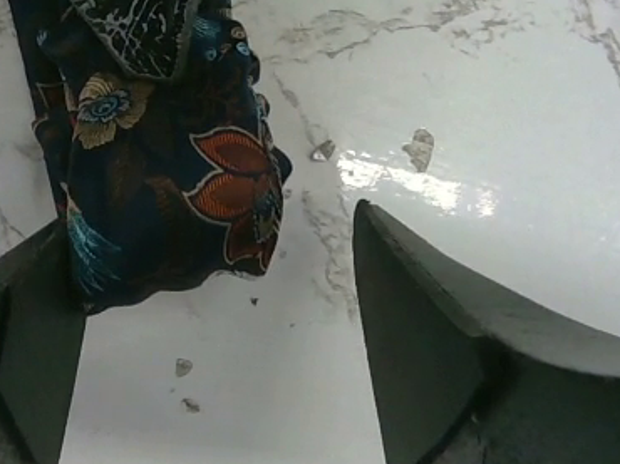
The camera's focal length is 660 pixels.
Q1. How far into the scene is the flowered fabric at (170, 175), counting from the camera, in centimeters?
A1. 12.6 cm.

